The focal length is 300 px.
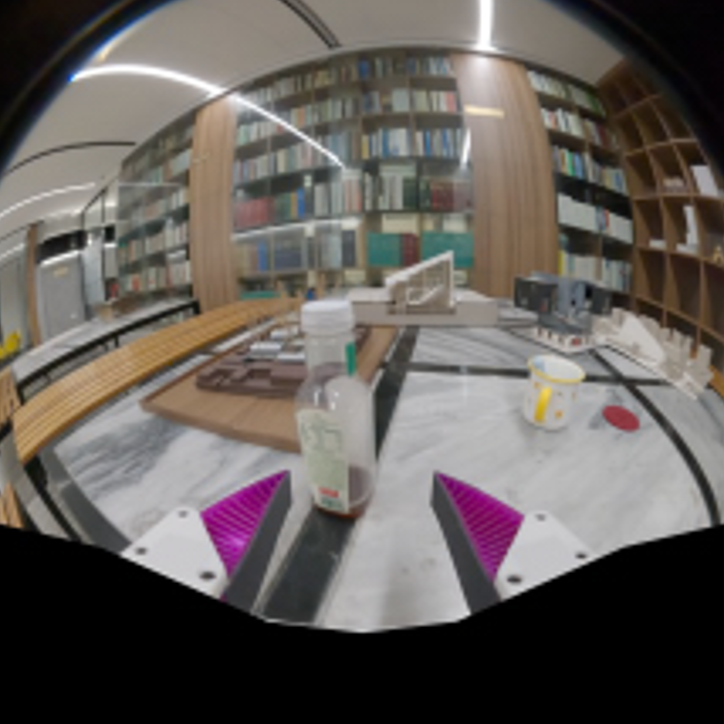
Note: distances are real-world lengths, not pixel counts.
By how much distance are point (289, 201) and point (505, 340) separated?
2374 mm

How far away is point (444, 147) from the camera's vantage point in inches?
74.24

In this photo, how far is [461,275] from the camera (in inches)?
89.29

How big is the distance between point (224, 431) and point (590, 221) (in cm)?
289.3

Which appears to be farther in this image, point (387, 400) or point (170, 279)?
point (170, 279)

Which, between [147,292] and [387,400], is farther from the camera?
[147,292]

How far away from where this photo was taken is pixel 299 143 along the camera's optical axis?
213.3cm

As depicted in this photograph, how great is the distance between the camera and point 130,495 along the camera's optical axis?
0.262 m

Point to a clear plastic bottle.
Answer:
[333,444]

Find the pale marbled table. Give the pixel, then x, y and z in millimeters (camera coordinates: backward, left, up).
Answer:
(424,444), at (-386, -85, -112)

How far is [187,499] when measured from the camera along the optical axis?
28.0 centimetres

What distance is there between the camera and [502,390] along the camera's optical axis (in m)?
0.519

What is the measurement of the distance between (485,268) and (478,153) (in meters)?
1.016

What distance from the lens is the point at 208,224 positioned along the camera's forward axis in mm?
2635

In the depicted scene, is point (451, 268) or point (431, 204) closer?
point (451, 268)

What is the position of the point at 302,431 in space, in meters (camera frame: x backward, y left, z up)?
(-0.247, 0.051, -0.060)

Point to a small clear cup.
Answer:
[553,397]

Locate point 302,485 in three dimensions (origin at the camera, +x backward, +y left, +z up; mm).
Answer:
(-319, 69, -143)

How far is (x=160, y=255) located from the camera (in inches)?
115.85

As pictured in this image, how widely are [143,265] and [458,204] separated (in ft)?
12.853
